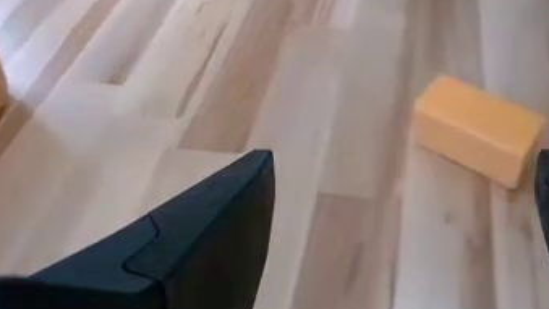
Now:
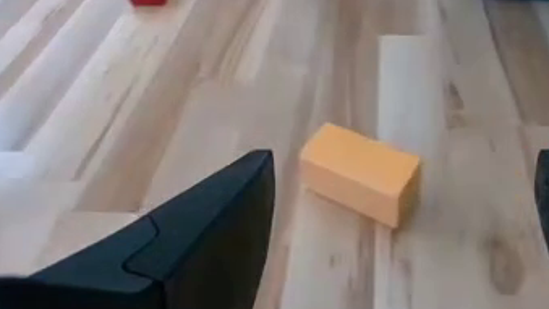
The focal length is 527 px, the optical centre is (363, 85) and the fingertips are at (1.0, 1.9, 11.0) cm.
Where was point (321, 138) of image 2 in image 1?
[435, 90]
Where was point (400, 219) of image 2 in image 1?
[520, 179]
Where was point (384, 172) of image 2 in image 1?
[507, 129]
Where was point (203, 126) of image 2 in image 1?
[301, 72]
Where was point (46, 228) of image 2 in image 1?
[151, 165]
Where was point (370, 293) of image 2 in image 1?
[489, 254]
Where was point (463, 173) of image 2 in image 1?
out of view
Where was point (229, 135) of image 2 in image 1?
[327, 83]
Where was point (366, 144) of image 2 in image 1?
[486, 99]
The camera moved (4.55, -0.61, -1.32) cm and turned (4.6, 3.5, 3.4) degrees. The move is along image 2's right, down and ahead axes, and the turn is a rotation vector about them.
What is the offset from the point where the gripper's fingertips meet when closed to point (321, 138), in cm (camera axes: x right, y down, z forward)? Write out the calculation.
Same point in image 1: (435, 90)
Lens distortion: small
With the camera's turn undone = (435, 90) rotated by (-4.6, -3.5, -3.4) degrees = (404, 129)
Parallax in x = 404 - 321 = 83 px
Pixels from centre = 404 - 363 = 41 px
Depth = (focal length * move right - pixels from centre * move ahead) / parallax = (527 * 4.55 - 41 * (-1.32)) / 83 = (2397.85 - (-54.12)) / 83 = 2451.97 / 83 = 29.5 cm
Right of the camera = (x - centre x) * depth / focal length = (321 - 363) * 29.5 / 527 = -2.4 cm
Down from the camera = (y - centre y) * depth / focal length = (138 - 85) * 29.5 / 527 = 3.0 cm
From the fingertips = (right, down, depth) - fingertips = (-2.4, 3.0, 29.5) - (1.0, 1.9, 11.0) = (-3.4, 1.1, 18.5) cm
Would closing now pinch that exact spot? no
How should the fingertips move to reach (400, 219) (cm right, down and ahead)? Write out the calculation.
Same point in image 1: (520, 179)
Lens distortion: small
With the camera's turn undone = (520, 179) rotated by (-4.6, -3.5, -3.4) degrees = (494, 213)
Parallax in x = 494 - 400 = 94 px
Pixels from centre = 494 - 363 = 131 px
Depth = (focal length * move right - pixels from centre * move ahead) / parallax = (527 * 4.55 - 131 * (-1.32)) / 94 = (2397.85 - (-172.92)) / 94 = 2570.77 / 94 = 27.3 cm
Right of the camera = (x - centre x) * depth / focal length = (400 - 363) * 27.3 / 527 = 1.9 cm
Down from the camera = (y - centre y) * depth / focal length = (219 - 85) * 27.3 / 527 = 6.9 cm
From the fingertips = (right, down, depth) - fingertips = (1.9, 6.9, 27.3) - (1.0, 1.9, 11.0) = (0.9, 5.0, 16.3) cm
Would closing now pinch that exact spot? no
